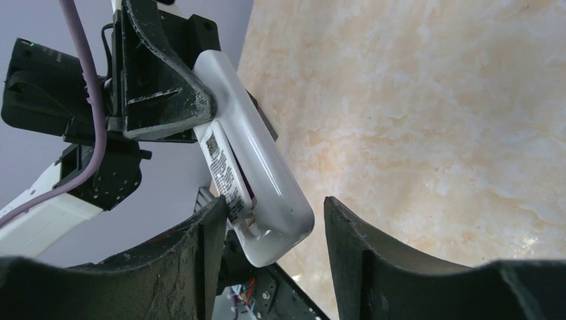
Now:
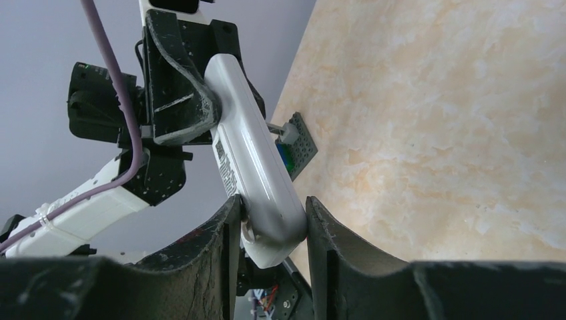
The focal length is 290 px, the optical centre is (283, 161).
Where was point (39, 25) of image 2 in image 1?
out of view
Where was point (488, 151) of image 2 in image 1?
[440, 114]
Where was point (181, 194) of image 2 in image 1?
[142, 200]
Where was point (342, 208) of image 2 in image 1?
[309, 190]
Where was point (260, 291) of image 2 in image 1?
[238, 287]
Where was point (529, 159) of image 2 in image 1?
[478, 116]
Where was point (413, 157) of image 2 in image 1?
[371, 129]
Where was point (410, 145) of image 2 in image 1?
[367, 118]
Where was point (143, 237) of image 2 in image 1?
[107, 251]
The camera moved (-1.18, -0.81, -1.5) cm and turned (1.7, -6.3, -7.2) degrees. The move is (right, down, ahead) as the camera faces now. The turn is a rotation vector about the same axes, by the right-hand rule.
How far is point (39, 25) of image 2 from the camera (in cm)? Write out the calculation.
In image 1: out of view, so can't triangulate
Depth ≈ 52.9 cm
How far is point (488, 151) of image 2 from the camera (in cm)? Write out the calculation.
In image 1: (440, 114)
Lens distortion: small
With the camera's turn undone = (440, 114) rotated by (-1.7, 6.3, 7.2) degrees = (488, 143)
Disparity in y = 143 - 151 = -8 px, too small to triangulate
Depth ≈ 32.2 cm
